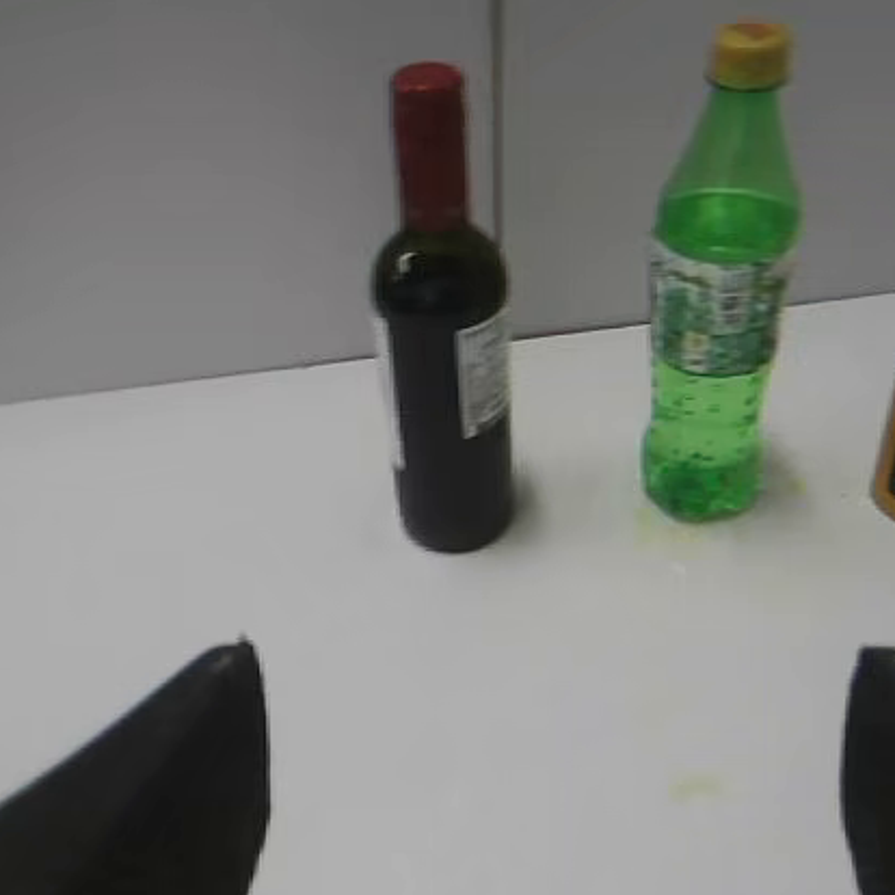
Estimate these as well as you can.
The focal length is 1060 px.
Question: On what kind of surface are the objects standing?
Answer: A plain white surface

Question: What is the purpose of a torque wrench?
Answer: It tightens a fastener to a specified torque.

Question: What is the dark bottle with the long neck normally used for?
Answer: Storing and pouring wine

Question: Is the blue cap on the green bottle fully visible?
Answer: The cap is yellow, not blue.

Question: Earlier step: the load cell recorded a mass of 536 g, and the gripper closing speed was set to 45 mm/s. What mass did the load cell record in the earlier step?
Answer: 536 g

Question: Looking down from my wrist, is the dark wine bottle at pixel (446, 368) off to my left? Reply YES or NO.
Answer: YES

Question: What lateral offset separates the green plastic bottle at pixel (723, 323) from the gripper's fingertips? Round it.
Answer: 3 in to the right

